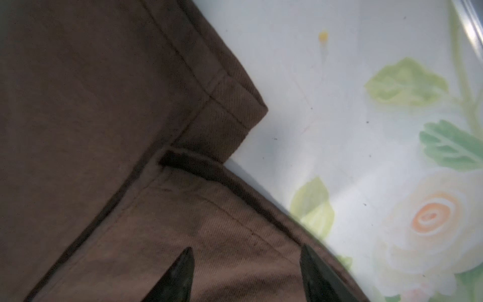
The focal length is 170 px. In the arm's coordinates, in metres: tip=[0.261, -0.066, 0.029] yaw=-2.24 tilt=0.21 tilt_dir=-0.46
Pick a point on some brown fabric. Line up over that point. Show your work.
Brown fabric: pixel (123, 80)
Going straight down, the gripper lands at: (243, 234)
Offset right in the image ~ -0.060 m
Offset up in the image ~ 0.086 m
Image right, in the arm's axes = (cos(yaw), sin(yaw)) = (cos(-2.24), sin(-2.24)) = (-0.620, -0.784)
Image up, in the arm's axes = (-sin(yaw), cos(yaw)) = (0.784, -0.620)
Move = offset right * image right + offset up * image up = -0.060 * (-0.620, -0.784) + 0.086 * (0.784, -0.620) = (0.105, -0.006) m
New position = tip + move = (0.261, -0.066) + (0.105, -0.006) = (0.366, -0.072) m
Distance to move = sqrt(0.105**2 + (-0.006)**2) = 0.105 m
Already lined up (within 0.02 m)? 0.105 >= 0.02, so no
